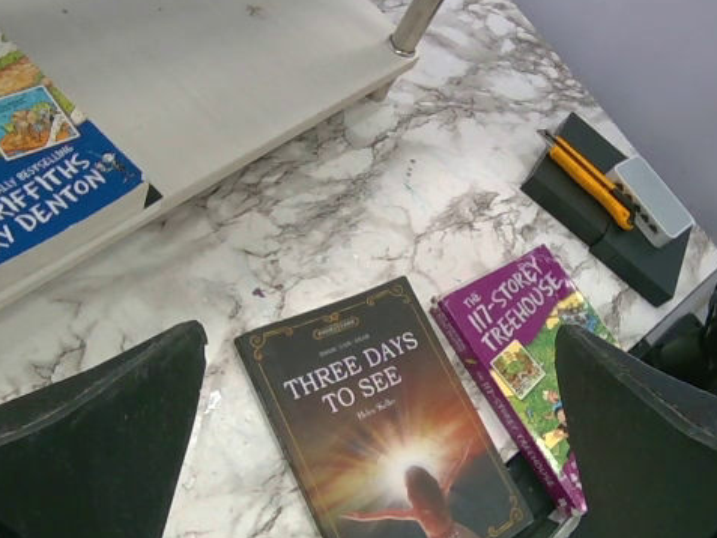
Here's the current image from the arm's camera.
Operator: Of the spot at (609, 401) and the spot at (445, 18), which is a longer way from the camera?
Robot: spot at (445, 18)
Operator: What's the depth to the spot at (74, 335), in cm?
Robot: 38
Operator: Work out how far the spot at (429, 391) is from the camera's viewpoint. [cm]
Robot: 45
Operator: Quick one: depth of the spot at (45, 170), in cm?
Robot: 32
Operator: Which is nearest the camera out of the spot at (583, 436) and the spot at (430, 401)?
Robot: spot at (583, 436)
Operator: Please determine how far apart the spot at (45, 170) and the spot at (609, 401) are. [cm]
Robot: 31
